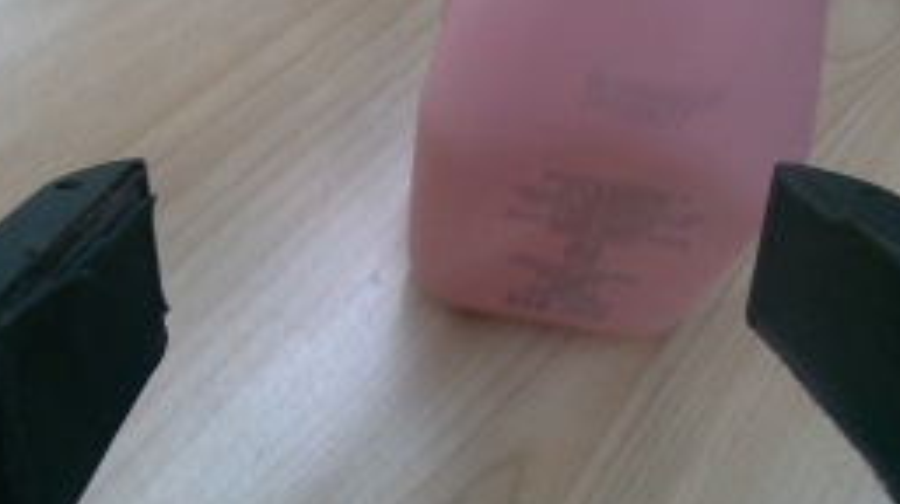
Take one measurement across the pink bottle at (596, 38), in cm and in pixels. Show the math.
Actual span: about 6.0 cm
Edge pixels: (445, 10), (817, 79)
Span in pixels = sqrt((817 - 445)^2 + (79 - 10)^2) = 378 px
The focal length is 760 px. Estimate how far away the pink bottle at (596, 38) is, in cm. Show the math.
Distance from the camera = focal length * actual span / span in pixels = 760 * 6.0 / 378 = 12.1 cm
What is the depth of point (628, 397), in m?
0.179
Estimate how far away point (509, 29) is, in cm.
11.5
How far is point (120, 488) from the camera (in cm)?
16.0
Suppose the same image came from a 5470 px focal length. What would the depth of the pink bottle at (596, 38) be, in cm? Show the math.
Distance from the camera = focal length * actual span / span in pixels = 5470 * 6.0 / 378 = 86.8 cm
